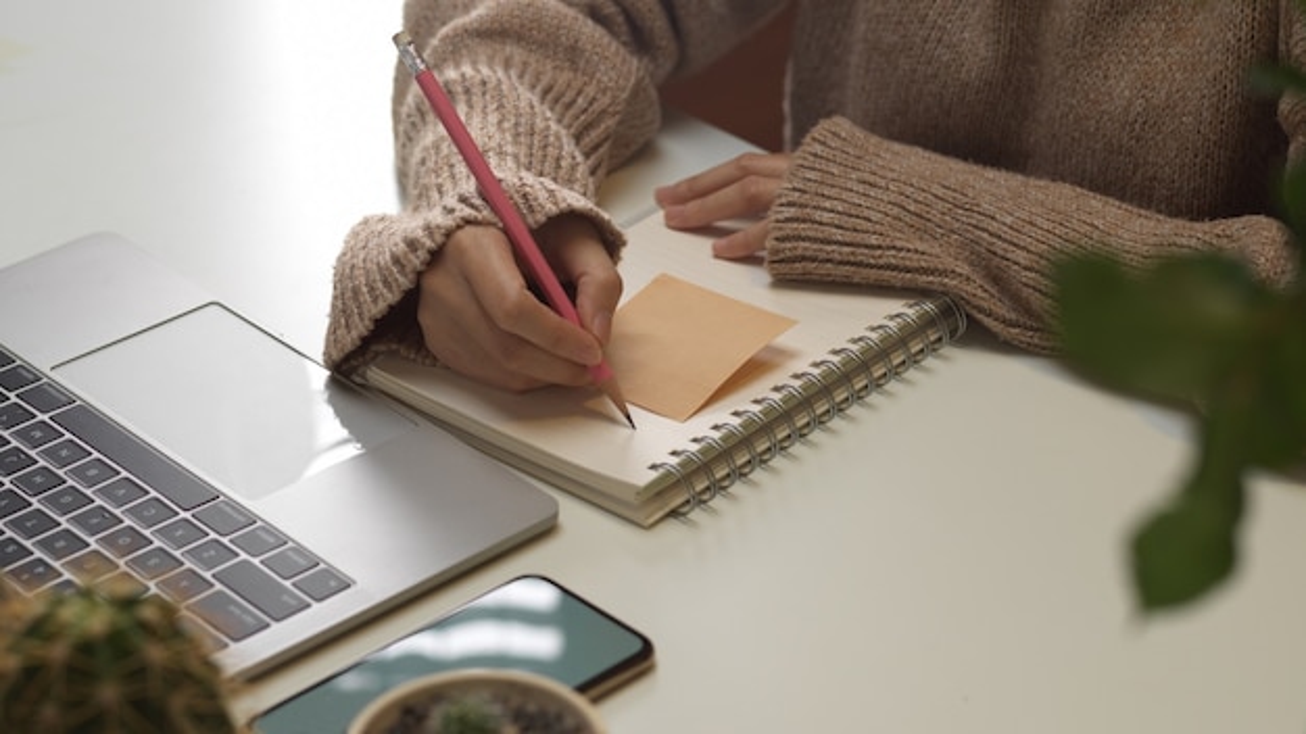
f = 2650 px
How much is the width of the red pencil located at (503, 207)?
0.8 cm
What depth does the camera see the spiral notebook located at (729, 420) at?
107.8 cm
Whats the length of the red pencil located at (503, 207)
19.5 cm
What is the longest dimension of the orange sticky note located at (685, 345)?
8.1 cm
How far back from the lens is the orange sticky note located at (685, 345)?
113.1 cm
